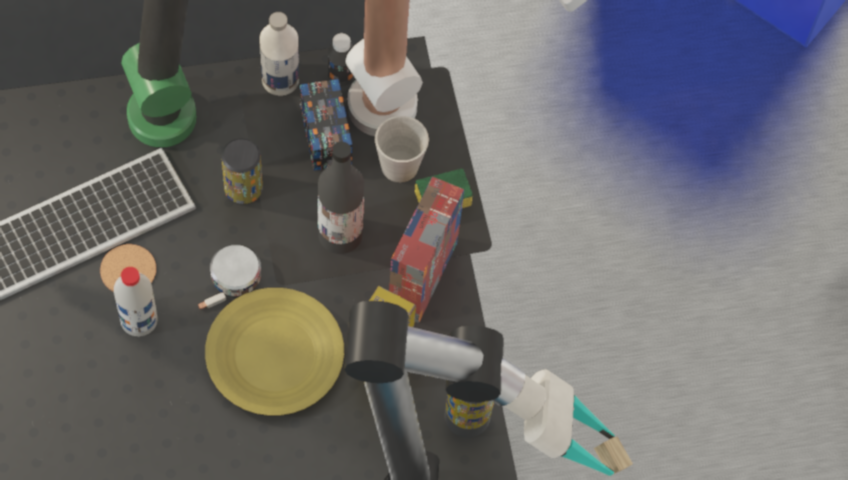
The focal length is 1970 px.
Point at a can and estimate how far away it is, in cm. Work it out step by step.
Location: (235, 270)
Edges: (235, 244), (235, 295)
Size in the image = 295 − 244 = 51 px
True size ≈ 8.9 cm
Distance = focal length × true size / size in the image = 1970 × 8.9 / 51 = 343.8 cm
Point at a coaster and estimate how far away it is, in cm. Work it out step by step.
Location: (126, 259)
Edges: (101, 272), (153, 260)
Size in the image = √((153 − 101)² + (272 − 260)²) = 53 px
True size ≈ 8.9 cm
Distance = focal length × true size / size in the image = 1970 × 8.9 / 53 = 330.8 cm
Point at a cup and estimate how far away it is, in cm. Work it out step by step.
Location: (401, 147)
Edges: (401, 116), (401, 181)
Size in the image = 181 − 116 = 65 px
True size ≈ 11.3 cm
Distance = focal length × true size / size in the image = 1970 × 11.3 / 65 = 342.5 cm
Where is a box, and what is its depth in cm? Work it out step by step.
Location: (427, 244)
Edges: (402, 297), (455, 186)
Size in the image = √((455 − 402)² + (297 − 186)²) = 123 px
True size ≈ 20.4 cm
Distance = focal length × true size / size in the image = 1970 × 20.4 / 123 = 326.7 cm
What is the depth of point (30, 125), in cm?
346.6
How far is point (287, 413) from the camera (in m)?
3.226
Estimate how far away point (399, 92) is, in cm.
338.1
